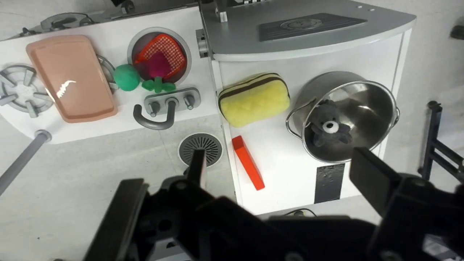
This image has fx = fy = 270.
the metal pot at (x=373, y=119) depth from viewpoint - 14.1 in
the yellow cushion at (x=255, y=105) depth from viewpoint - 12.4 in
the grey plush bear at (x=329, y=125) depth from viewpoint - 14.1 in
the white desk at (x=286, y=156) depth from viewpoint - 16.9 in
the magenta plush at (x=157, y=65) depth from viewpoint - 28.0 in
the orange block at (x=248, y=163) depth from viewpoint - 15.3 in
